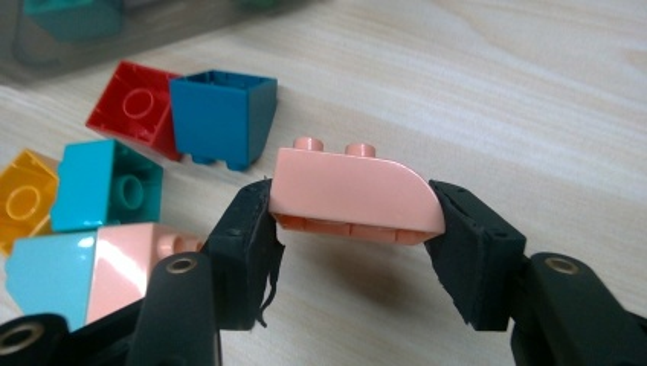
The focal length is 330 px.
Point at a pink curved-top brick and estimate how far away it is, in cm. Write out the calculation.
Position in the image: (351, 194)
Endpoints: (273, 179), (438, 201)
Size in pixels = sqrt((438 - 273)**2 + (201 - 179)**2) = 166 px
Actual size ~ 4.2 cm
Distance from the camera = focal length * actual size / size in pixels = 330 * 4.2 / 166 = 8.3 cm
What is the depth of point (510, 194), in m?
0.129
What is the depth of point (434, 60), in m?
0.150
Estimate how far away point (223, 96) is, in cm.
11.9
